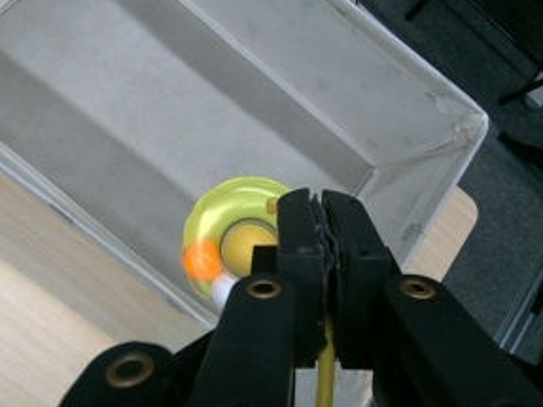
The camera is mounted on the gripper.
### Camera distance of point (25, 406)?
around 0.411 metres

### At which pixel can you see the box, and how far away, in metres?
(258, 76), 0.507 metres

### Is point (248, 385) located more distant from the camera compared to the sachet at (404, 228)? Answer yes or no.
no sachet in this image

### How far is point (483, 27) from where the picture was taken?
around 1.425 metres

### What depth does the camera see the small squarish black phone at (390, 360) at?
not in view

